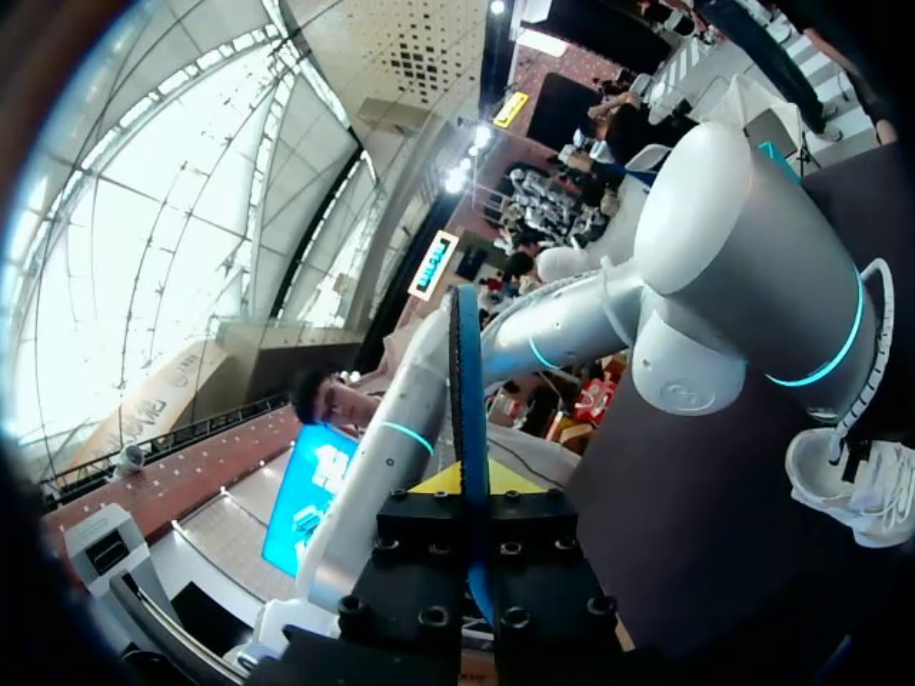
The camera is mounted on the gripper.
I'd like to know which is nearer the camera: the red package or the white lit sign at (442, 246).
The red package.
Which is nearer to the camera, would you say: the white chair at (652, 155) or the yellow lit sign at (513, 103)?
The white chair.
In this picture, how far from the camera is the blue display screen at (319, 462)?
132.5 cm.
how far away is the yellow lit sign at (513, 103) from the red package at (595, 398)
583.8 cm.
